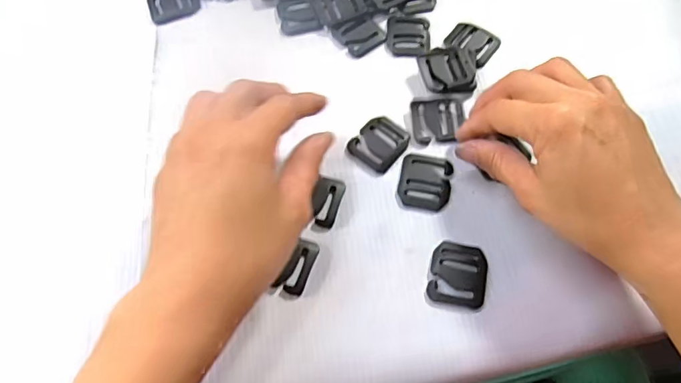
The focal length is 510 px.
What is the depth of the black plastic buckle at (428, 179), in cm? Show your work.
Edge pixels: (431, 156), (420, 210)
True size ≈ 3.3 cm
Size in pixels = √((431 − 420)² + (210 − 156)²) = 55 px
Distance from the camera = focal length × true size ÷ size in pixels = 510 × 3.3 ÷ 55 = 30.6 cm
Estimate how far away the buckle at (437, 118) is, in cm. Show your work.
Edge pixels: (410, 118), (464, 118)
True size ≈ 3.5 cm
Size in pixels = 464 − 410 = 54 px
Distance from the camera = focal length × true size ÷ size in pixels = 510 × 3.5 ÷ 54 = 33.1 cm
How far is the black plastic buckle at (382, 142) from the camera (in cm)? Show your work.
Edge pixels: (396, 124), (361, 163)
True size ≈ 3.3 cm
Size in pixels = √((396 − 361)² + (163 − 124)²) = 52 px
Distance from the camera = focal length × true size ÷ size in pixels = 510 × 3.3 ÷ 52 = 32.4 cm
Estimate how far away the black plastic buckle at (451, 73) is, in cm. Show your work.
Edge pixels: (419, 69), (477, 69)
True size ≈ 3.9 cm
Size in pixels = 477 − 419 = 58 px
Distance from the camera = focal length × true size ÷ size in pixels = 510 × 3.9 ÷ 58 = 34.3 cm
